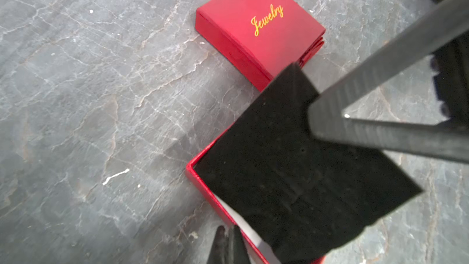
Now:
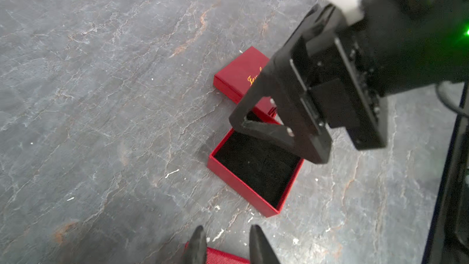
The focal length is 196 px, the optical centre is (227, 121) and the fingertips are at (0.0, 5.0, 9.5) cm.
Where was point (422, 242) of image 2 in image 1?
out of view
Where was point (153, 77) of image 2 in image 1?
[94, 8]
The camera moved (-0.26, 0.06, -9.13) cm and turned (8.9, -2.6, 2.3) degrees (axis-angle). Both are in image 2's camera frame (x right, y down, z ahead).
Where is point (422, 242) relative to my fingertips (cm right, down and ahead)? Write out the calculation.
Same point in image 1: out of view, so can't triangulate
Estimated depth ≈ 21.9 cm
Right of the camera ≈ 22.0 cm
Down from the camera ≈ 12.7 cm
Offset = (right, down, depth) − fingertips = (22.0, 12.7, 21.9) − (0.0, 5.0, 9.5) = (22.0, 7.7, 12.4) cm
If I closed now, would that point be between the fingertips? no
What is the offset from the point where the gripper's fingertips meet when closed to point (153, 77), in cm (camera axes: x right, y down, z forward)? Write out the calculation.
Same point in image 1: (94, 8)
Lens distortion: small
Without the rotation = (94, 8) rotated by (-8.9, 2.6, -2.3) degrees = (112, 53)
Disparity in x = 112 − 153 = -41 px
Pixels from centre = 112 − 227 = -115 px
Depth = (focal length × move right − pixels from centre × move ahead) / disparity = (196 × (-0.26) − (-115) × (-9.13)) / (-41) = (-50.96 − 1049.95) / (-41) = -1100.91 / (-41) = 26.9 cm
Right of the camera ≈ -10.0 cm
Down from the camera ≈ -5.6 cm
Offset = (right, down, depth) − fingertips = (-10.0, -5.6, 26.9) − (0.0, 5.0, 9.5) = (-10.0, -10.6, 17.4) cm
If I closed now, would that point be between the fingertips? no
